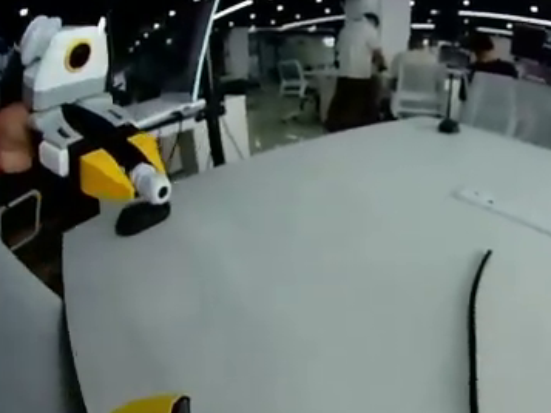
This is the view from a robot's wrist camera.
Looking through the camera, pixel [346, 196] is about 0.52 m away.
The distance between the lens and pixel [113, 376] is 0.25 m.
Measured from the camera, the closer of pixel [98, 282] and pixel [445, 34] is pixel [98, 282].
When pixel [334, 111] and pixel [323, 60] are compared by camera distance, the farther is pixel [323, 60].
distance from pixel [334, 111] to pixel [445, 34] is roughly 2.95 m
